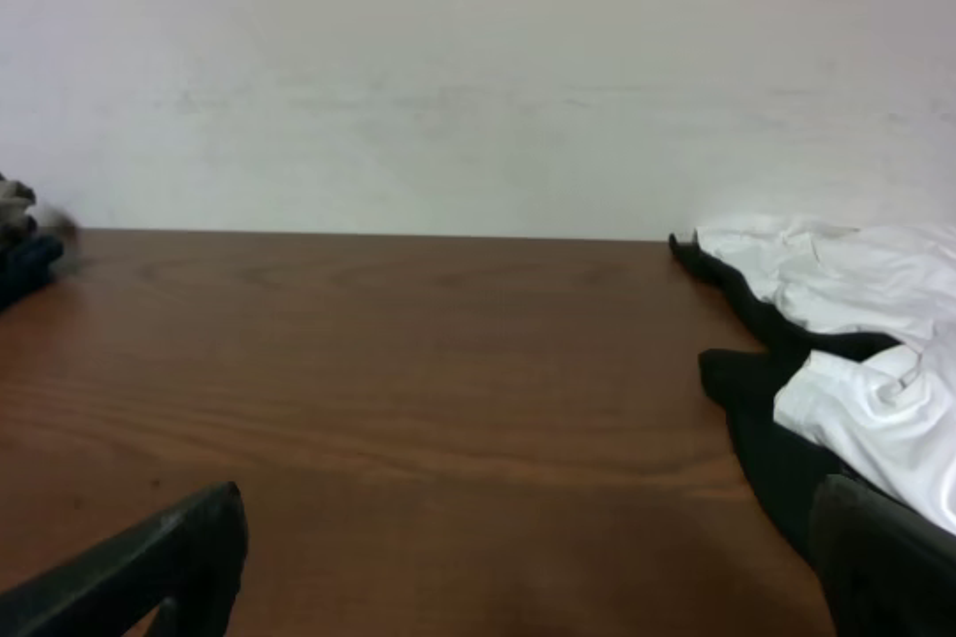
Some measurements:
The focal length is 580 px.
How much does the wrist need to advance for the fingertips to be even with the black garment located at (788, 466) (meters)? 0.190
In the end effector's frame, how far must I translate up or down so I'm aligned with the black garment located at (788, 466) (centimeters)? down by 14.2
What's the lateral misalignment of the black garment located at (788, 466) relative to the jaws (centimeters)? right by 15.0
